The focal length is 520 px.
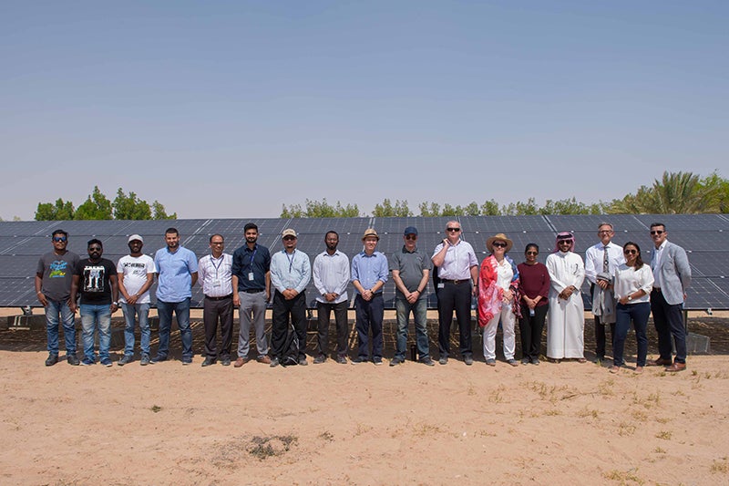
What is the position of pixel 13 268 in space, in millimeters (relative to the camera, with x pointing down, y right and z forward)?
(492, -6768, 10094)

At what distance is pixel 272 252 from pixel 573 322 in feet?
18.5

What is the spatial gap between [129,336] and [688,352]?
9.10m

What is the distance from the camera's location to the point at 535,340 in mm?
8094

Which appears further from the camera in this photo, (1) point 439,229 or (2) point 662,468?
(1) point 439,229

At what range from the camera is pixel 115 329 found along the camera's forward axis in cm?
942

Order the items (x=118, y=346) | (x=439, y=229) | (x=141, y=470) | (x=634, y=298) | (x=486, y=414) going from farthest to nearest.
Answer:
(x=439, y=229) → (x=118, y=346) → (x=634, y=298) → (x=486, y=414) → (x=141, y=470)

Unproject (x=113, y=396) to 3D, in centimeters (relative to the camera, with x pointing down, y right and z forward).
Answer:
(197, -323, 673)

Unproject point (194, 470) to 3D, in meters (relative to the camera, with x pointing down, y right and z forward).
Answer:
(1.97, -1.47, 4.54)

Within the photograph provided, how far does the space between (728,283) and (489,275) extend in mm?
4279

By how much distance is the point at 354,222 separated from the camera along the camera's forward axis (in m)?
12.0

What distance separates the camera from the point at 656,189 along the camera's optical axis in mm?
25875

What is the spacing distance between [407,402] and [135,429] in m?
3.07

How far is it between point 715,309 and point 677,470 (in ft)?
15.2

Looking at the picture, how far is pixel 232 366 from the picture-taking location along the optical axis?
8.08 metres

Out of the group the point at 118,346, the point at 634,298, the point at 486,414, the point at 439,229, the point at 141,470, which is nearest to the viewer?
the point at 141,470

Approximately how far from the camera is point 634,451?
4867 millimetres

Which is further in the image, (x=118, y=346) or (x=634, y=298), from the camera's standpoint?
(x=118, y=346)

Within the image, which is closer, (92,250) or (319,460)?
(319,460)

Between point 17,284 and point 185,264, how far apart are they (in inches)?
149

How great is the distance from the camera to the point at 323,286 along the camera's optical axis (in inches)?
315

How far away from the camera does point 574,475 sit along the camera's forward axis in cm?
440

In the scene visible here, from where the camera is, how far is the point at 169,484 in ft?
14.1
